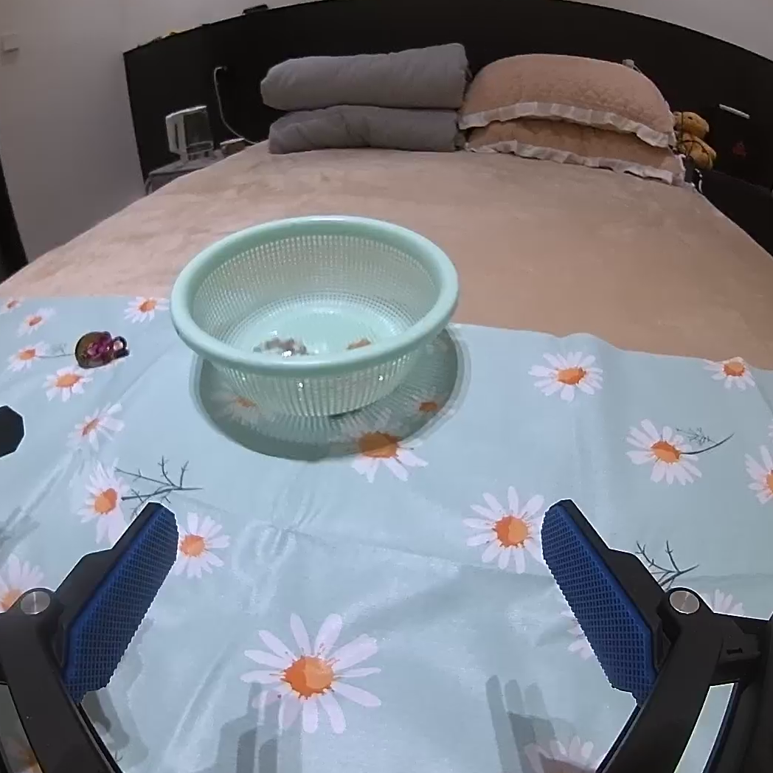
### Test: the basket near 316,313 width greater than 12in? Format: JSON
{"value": false}

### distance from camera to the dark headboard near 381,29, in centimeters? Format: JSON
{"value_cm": 130}

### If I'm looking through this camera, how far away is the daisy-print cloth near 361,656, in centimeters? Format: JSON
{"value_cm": 19}

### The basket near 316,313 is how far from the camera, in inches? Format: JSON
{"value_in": 16}

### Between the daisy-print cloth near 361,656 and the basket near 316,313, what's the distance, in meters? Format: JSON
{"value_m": 0.30}

